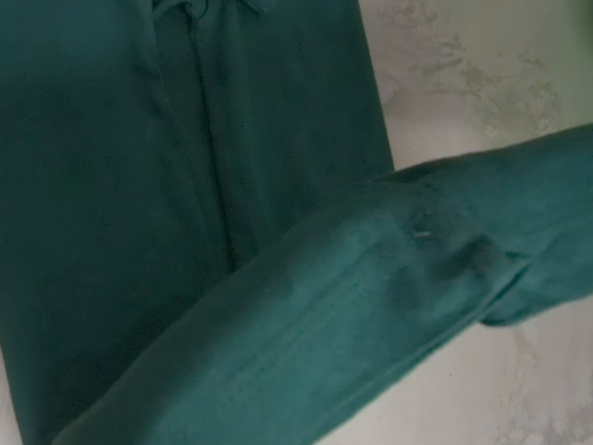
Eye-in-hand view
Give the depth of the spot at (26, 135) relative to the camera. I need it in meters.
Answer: That's 0.199 m.
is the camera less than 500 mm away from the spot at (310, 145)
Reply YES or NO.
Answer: YES.
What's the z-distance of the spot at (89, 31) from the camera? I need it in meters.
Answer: Roughly 0.223 m from the viewpoint.
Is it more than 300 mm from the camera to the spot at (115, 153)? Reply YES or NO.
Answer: NO.
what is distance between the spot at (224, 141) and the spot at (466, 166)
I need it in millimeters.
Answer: The distance is about 130 mm.
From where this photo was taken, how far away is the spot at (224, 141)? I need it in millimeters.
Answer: About 263 mm.
